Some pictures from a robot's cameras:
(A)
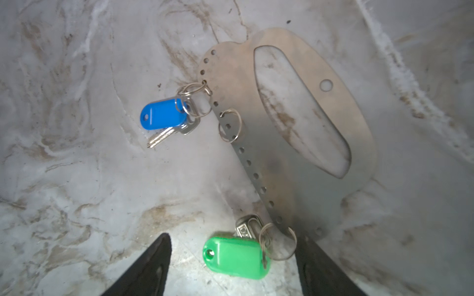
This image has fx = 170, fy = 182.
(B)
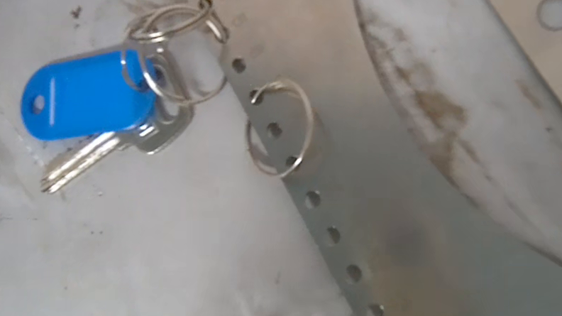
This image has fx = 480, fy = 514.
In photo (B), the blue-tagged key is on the left.
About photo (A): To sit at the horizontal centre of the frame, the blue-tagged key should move right.
